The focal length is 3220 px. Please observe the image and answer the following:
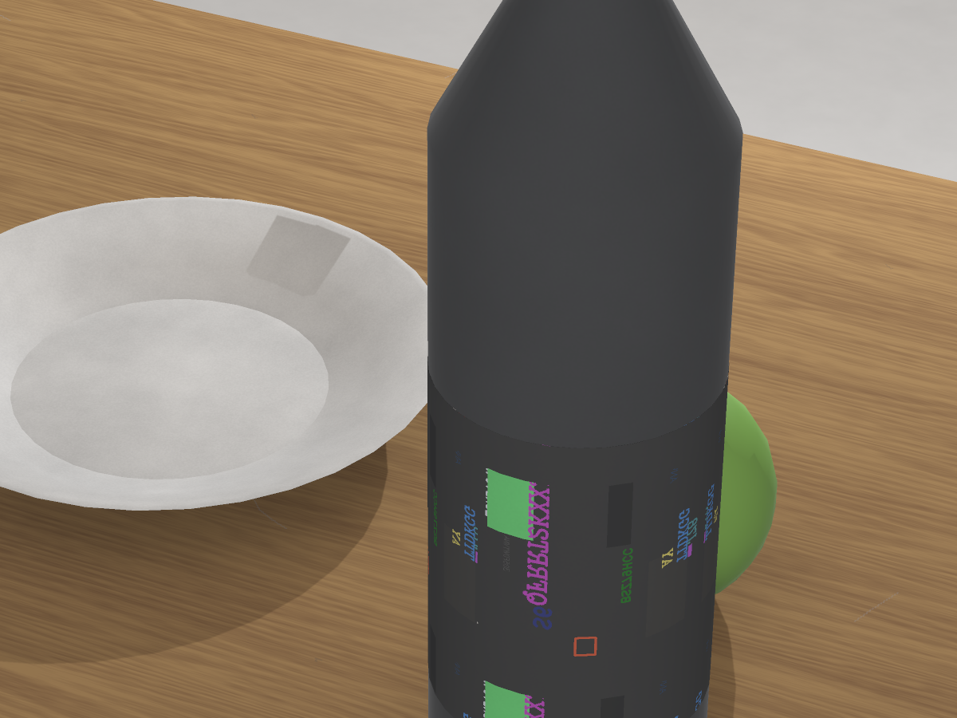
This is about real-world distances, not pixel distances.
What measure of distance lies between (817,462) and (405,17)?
1.738 metres

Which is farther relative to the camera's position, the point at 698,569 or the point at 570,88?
the point at 698,569

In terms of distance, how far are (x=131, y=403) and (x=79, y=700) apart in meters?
0.164

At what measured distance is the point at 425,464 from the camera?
1.160m

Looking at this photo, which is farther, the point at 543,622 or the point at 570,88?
the point at 543,622

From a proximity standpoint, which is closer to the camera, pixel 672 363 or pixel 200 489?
pixel 672 363

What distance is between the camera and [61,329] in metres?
1.224

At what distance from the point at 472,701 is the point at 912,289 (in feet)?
1.179

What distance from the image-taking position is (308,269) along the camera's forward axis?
1.242 meters

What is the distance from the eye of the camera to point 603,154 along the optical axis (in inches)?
33.81

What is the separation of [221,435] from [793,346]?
22.4 centimetres

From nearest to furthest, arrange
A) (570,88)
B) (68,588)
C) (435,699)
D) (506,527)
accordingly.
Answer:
(570,88) < (506,527) < (435,699) < (68,588)

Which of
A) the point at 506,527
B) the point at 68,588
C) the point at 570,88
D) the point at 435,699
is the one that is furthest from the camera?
the point at 68,588

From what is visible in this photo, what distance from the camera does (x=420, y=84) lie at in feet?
4.564

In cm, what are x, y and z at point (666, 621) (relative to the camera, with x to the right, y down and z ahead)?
(5.5, 7.8, 95.0)

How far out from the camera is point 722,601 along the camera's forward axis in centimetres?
109.6

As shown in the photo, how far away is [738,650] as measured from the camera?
3.525 feet

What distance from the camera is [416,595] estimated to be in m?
1.097

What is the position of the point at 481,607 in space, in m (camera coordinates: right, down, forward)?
(0.001, 0.073, 0.948)

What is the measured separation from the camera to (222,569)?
3.638ft

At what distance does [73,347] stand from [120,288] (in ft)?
0.130

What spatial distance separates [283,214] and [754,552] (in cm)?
28.0

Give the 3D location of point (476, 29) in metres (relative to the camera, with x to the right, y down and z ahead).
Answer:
(-0.002, -0.290, 2.838)
